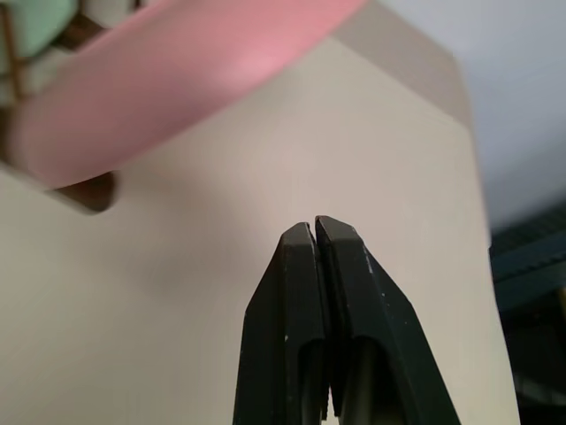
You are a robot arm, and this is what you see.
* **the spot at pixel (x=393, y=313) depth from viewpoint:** 6.4 centimeters
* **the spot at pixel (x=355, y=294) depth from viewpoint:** 6.4 centimeters
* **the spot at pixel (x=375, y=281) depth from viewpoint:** 6.8 centimeters
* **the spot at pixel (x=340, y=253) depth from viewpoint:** 7.3 centimeters
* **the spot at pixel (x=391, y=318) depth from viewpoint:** 6.2 centimeters
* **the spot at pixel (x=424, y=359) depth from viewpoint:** 5.9 centimeters
